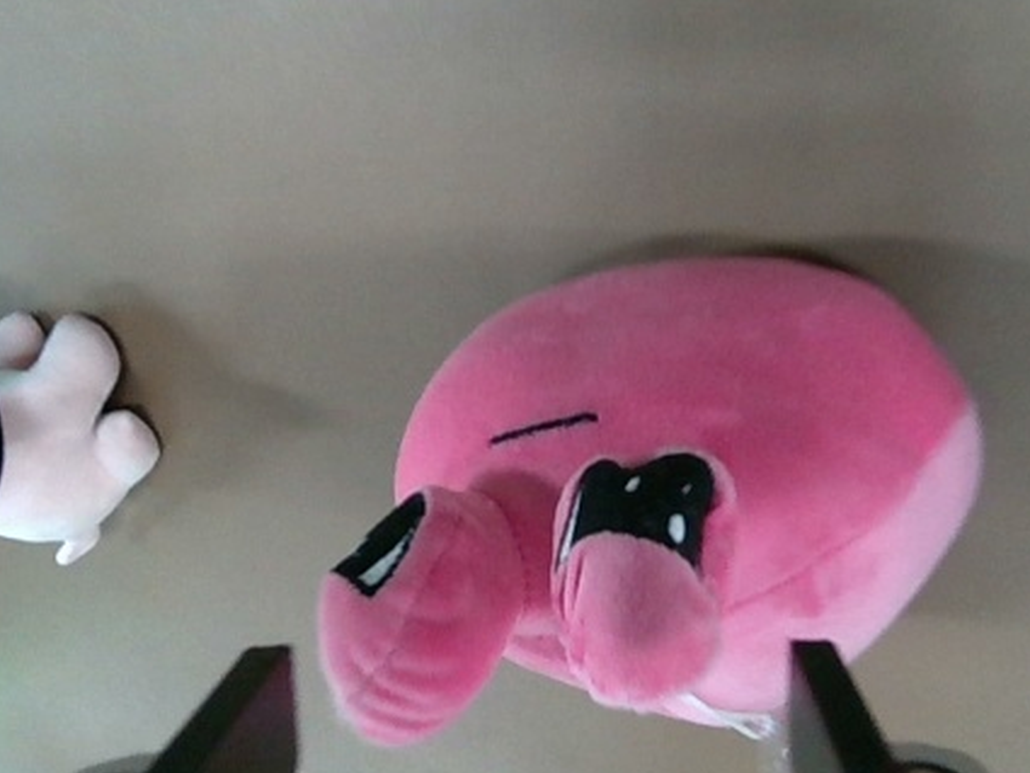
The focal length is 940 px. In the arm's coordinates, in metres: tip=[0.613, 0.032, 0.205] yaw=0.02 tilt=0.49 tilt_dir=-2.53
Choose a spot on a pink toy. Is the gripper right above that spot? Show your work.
Pink toy: at (677, 468)
Going straight down, the gripper lands at: (626, 546)
Gap right in the image ≈ 0.002 m
Gap up in the image ≈ 0.006 m
Image right, in the arm's axes = (cos(yaw), sin(yaw)) = (cos(0.02), sin(0.02)) = (1.000, 0.020)
Image up, in the arm's axes = (-sin(yaw), cos(yaw)) = (-0.020, 1.000)
Move = gap right × image right + gap up × image up = 0.002 × (1.000, 0.020) + 0.006 × (-0.020, 1.000) = (0.002, 0.006) m
Goal = tip + move = (0.613, 0.032) + (0.002, 0.006) = (0.615, 0.038) m
Distance to move = √(0.002² + 0.006²) = 0.006 m
Lined up (within 0.02 m)? 0.006 < 0.02, so yes
